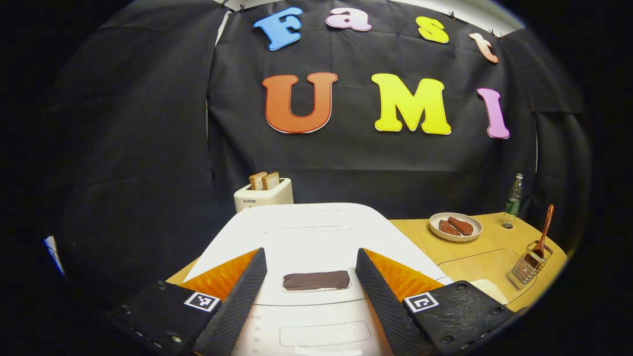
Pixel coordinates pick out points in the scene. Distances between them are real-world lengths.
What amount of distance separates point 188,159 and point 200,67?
0.466 meters

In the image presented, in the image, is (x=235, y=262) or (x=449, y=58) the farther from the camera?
(x=449, y=58)

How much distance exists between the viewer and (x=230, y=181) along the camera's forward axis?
0.754 metres

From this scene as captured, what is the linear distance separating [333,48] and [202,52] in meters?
0.588

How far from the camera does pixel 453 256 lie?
33.6 centimetres

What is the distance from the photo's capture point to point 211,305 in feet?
0.190

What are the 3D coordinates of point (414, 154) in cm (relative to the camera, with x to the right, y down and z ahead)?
(37.5, -10.0, 65.1)

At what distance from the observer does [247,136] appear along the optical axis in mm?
701

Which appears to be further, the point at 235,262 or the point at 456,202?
the point at 456,202

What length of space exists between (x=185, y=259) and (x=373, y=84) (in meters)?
1.123

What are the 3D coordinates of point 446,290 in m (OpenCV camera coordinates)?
(0.067, 0.067, 0.064)

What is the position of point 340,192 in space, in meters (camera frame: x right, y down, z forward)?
(0.092, 0.061, 0.709)

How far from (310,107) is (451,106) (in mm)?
590

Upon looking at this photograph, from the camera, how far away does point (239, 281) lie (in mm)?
92

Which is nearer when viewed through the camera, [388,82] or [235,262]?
[235,262]

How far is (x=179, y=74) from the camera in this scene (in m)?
0.495

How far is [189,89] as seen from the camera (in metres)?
0.559

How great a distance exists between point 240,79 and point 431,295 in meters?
0.898

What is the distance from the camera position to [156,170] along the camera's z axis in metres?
0.502

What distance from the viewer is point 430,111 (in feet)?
2.001

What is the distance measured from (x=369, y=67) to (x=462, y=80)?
445mm
